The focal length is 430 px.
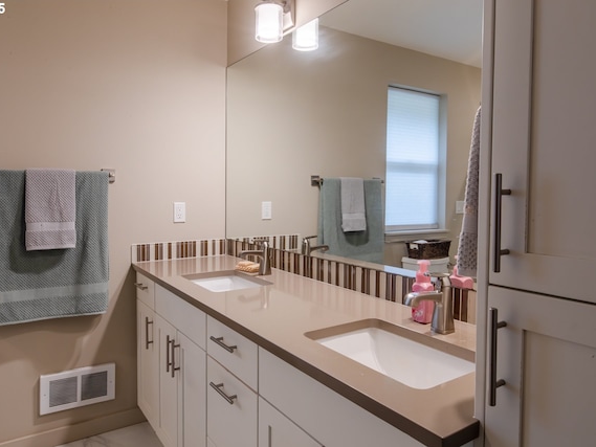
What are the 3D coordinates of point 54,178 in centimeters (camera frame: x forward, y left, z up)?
(198, 113, 21)

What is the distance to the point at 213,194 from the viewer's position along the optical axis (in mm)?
2544

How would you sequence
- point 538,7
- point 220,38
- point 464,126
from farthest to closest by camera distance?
point 220,38 → point 464,126 → point 538,7

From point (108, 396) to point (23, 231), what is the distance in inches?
38.2

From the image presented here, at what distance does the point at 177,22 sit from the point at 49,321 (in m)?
1.72

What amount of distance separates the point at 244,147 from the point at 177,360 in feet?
4.12

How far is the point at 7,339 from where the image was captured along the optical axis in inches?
79.2

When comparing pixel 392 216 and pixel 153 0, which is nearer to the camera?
pixel 392 216

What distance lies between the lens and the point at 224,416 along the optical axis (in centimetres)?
139

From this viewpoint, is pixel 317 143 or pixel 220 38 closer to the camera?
pixel 317 143

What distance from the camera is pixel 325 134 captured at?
6.61ft

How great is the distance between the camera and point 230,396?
1.34 meters

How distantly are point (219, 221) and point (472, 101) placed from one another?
1.66 m

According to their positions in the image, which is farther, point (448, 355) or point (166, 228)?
point (166, 228)

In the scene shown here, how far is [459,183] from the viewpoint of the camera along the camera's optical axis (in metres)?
1.38

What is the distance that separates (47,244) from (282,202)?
1.14 m

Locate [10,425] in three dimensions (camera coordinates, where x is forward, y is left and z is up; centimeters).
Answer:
(203, 137, -97)

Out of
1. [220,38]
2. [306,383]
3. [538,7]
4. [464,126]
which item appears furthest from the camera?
[220,38]

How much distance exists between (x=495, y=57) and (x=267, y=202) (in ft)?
5.84

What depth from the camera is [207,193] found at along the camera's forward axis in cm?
252

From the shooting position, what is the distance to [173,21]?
2.36 metres

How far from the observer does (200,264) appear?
2.31 meters

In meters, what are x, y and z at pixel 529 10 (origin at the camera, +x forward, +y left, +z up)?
(0.65, -0.35, 0.32)
